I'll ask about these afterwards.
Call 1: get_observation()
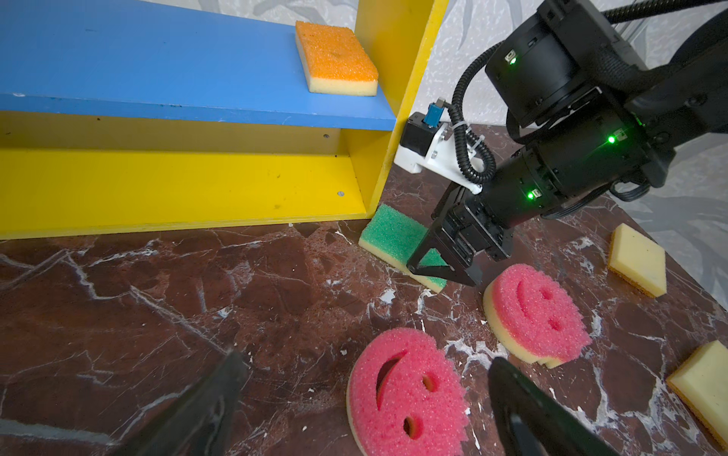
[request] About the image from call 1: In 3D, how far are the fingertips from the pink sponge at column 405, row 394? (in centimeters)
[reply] about 14.4 centimeters
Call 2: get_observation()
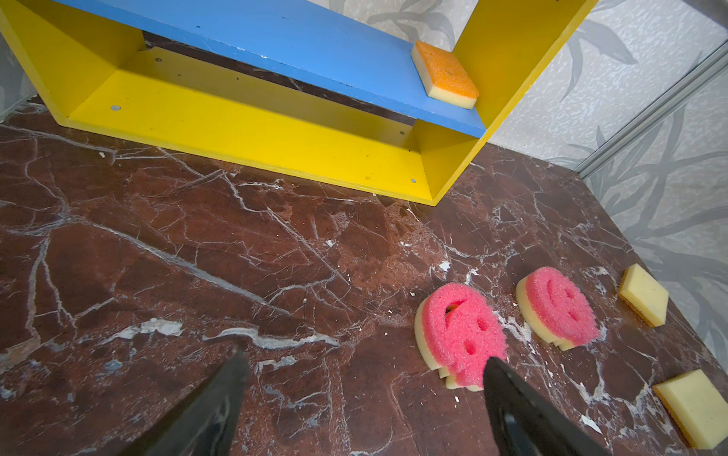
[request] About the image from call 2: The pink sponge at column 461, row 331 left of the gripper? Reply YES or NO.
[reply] NO
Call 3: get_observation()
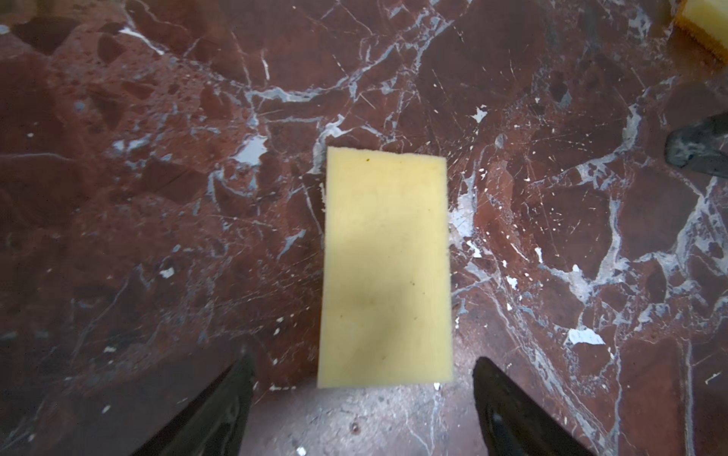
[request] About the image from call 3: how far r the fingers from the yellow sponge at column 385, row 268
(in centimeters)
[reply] about 5.5 centimeters
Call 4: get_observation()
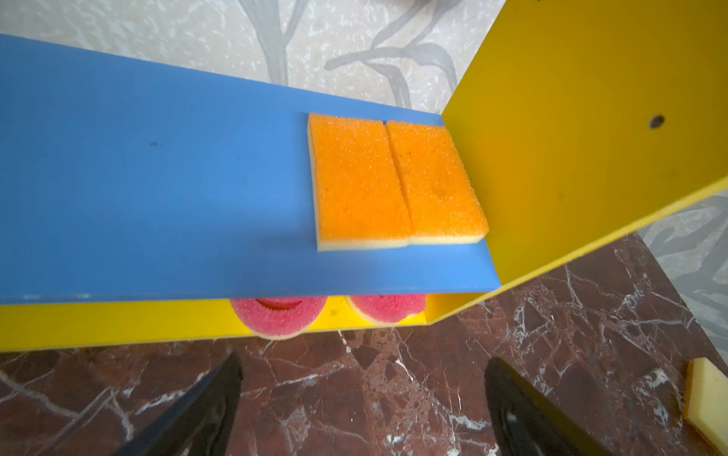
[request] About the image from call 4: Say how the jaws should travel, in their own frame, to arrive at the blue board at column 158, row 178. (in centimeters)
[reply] 14.3 centimeters to the left, 3.6 centimeters up, 11.6 centimeters forward
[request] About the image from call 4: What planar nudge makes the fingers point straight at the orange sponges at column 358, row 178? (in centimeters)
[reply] 0.1 centimeters to the left, 2.9 centimeters up
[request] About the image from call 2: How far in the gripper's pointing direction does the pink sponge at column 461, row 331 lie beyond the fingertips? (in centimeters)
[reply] about 14.0 centimeters
